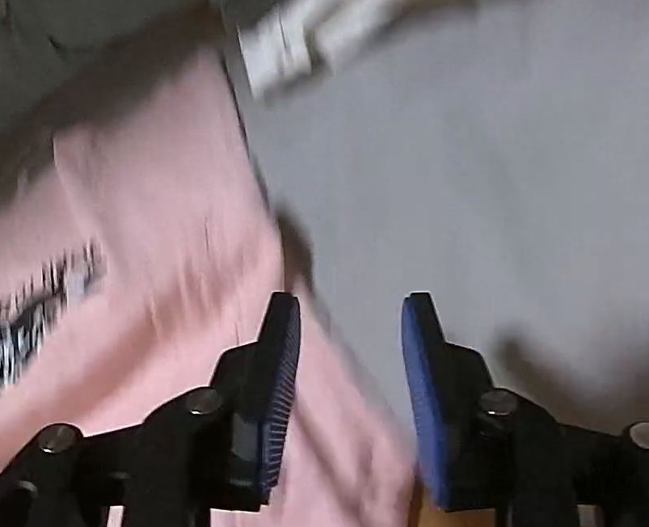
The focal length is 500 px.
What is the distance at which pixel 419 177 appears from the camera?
0.23m

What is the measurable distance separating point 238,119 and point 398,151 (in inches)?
5.32

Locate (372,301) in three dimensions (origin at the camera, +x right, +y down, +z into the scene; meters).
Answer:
(0.021, 0.017, 0.216)

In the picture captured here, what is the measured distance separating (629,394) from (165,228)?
0.839 ft

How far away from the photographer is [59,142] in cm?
46.1

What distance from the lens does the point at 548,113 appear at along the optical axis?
0.703 feet

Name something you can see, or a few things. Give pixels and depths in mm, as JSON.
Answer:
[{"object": "pink garment", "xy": [158, 249], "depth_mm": 281}]

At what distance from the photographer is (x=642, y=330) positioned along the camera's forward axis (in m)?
0.16

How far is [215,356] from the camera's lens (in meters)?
0.23

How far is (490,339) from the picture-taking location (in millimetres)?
186

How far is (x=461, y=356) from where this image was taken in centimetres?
9.9

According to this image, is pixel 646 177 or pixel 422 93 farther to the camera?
pixel 422 93

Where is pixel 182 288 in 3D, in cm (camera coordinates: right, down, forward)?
(-7.5, 1.4, 25.6)

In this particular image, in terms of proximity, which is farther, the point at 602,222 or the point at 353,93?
the point at 353,93

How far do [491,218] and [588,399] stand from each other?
89mm

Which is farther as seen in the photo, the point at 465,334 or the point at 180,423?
the point at 465,334

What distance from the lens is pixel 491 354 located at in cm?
18.3

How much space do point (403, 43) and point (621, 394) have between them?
9.43 inches
